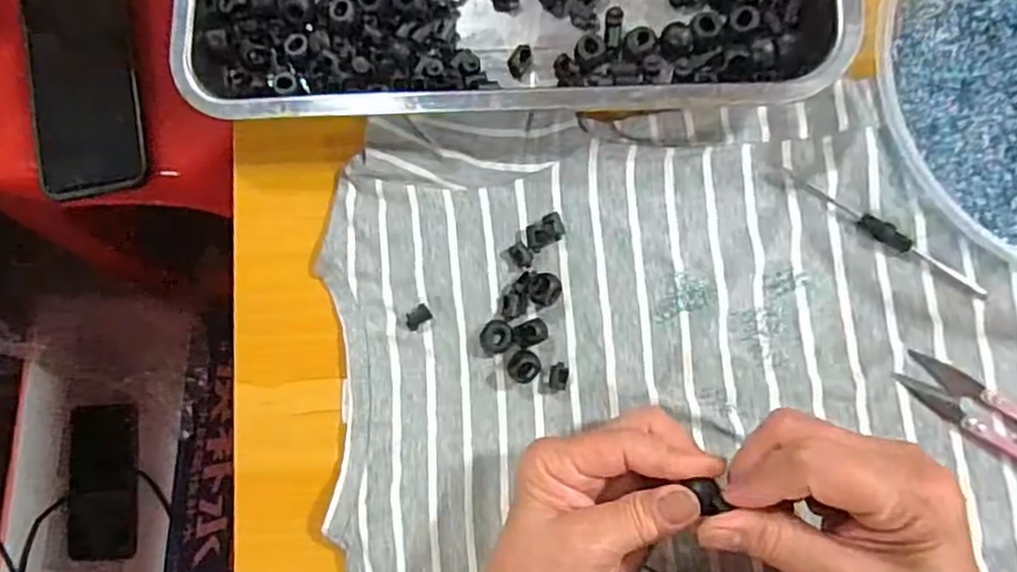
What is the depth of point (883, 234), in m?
0.355
